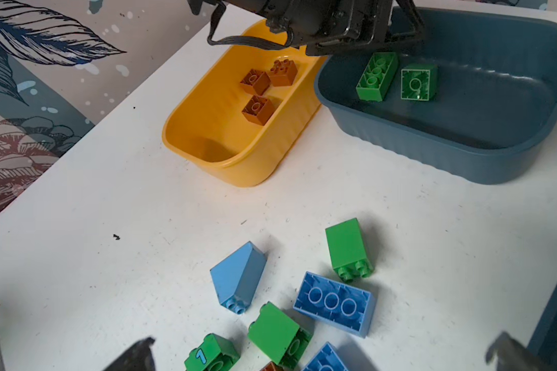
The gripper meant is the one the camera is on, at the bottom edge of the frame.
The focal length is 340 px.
am i left of the green brick at column 278, row 336
Answer:
Nope.
quick check: the yellow plastic tub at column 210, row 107 left or right of the tool tip
Answer:
To line up with the yellow plastic tub, the gripper must shift left.
tool tip to the green lego at column 210, row 359, distance please
Answer:
Measured from the fingertips, the green lego at column 210, row 359 is 24.2 cm away.
Find the depth of the green brick at column 278, row 336.
Answer:
Seen from the camera, the green brick at column 278, row 336 lies at a depth of 28.0 cm.
